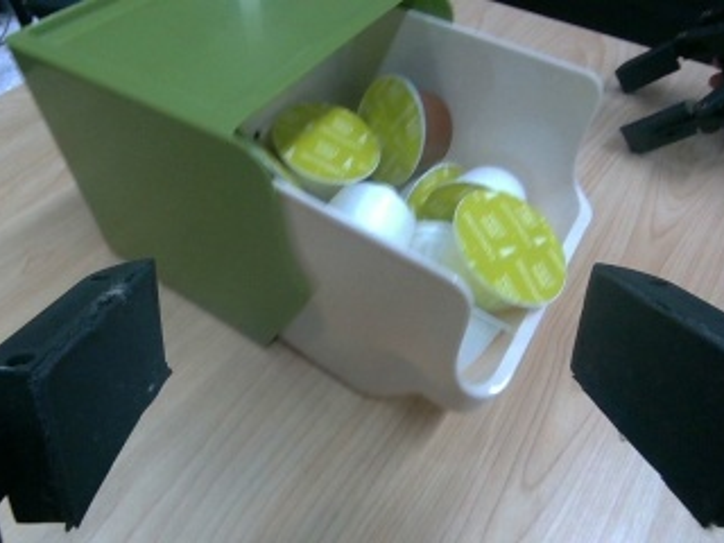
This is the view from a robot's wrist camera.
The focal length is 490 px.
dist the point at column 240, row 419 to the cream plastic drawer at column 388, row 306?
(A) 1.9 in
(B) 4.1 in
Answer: B
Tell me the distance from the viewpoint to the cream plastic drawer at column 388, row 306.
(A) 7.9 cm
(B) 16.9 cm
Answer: B
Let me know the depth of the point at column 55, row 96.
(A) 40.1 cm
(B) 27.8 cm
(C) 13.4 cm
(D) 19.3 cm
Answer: D
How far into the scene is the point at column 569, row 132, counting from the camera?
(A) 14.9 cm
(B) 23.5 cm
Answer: B
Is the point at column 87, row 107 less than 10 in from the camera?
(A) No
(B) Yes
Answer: B
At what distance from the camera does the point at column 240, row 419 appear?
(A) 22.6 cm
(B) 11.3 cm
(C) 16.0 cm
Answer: A
